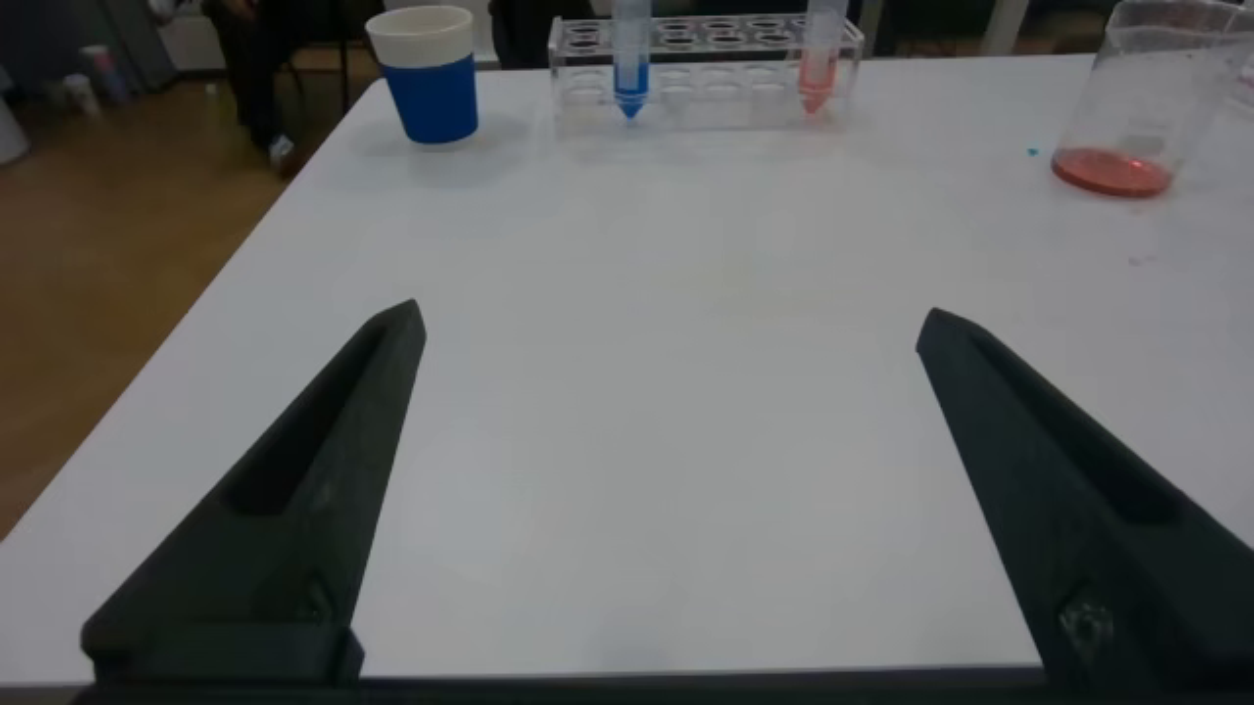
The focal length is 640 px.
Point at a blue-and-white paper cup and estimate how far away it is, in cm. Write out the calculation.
Location: (420, 36)
Edge pixels: (385, 77), (473, 73)
Apparent size = √((473 - 385)² + (77 - 73)²) = 88 px
Physical size ≈ 6.4 cm
Distance from the camera = focal length · physical size / apparent size = 640 · 6.4 / 88 = 46.5 cm
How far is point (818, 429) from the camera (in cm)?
28.5
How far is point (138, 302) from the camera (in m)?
1.568
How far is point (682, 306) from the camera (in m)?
0.352
